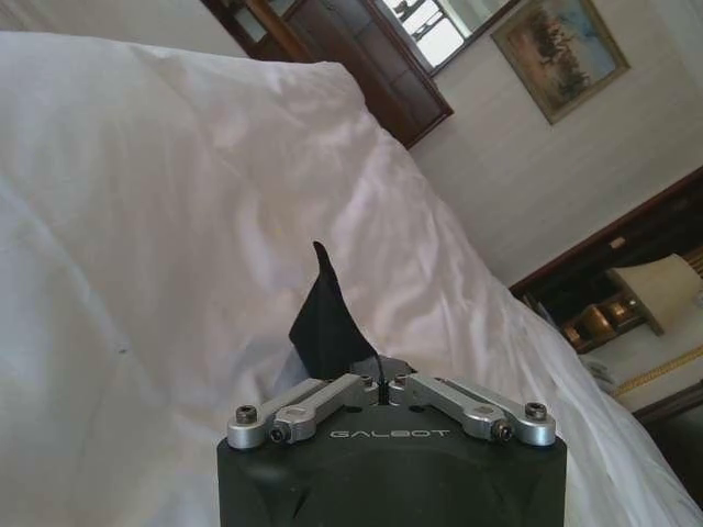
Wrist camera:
Check which of point (46, 437) and point (98, 195) is farther from the camera.
Looking at point (46, 437) and point (98, 195), the one further back is point (98, 195).
what is distance of point (462, 235) to the camera
Round it.
In camera coordinates, point (462, 235) has a depth of 146 cm.
Does the camera see point (584, 288) from a shorter distance than point (212, 217)? (yes/no)
no
distance camera point (192, 171)
Round it.
Relative to the camera, point (192, 171) sits at a depth of 28 cm.
